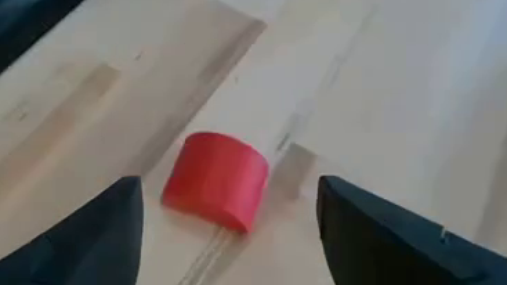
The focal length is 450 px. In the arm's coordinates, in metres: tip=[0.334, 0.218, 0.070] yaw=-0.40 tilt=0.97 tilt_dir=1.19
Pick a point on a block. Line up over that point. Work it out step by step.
Block: at (214, 181)
Where the gripper would land: (227, 282)
Error right in the picture ≈ -0.004 m
Error up in the picture ≈ 0.033 m
Picture right, in the arm's axes = (cos(yaw), sin(yaw)) = (cos(-0.40), sin(-0.40)) = (0.921, -0.389)
Picture up, in the arm's axes = (-sin(yaw), cos(yaw)) = (0.389, 0.921)
Move = error right × picture right + error up × picture up = -0.004 × (0.921, -0.389) + 0.033 × (0.389, 0.921) = (0.009, 0.032) m
Goal = tip + move = (0.334, 0.218) + (0.009, 0.032) = (0.343, 0.250) m
Length of the move = √(0.009² + 0.032²) = 0.033 m
Lined up already (within 0.02 m)? 0.033 ≥ 0.02, so no
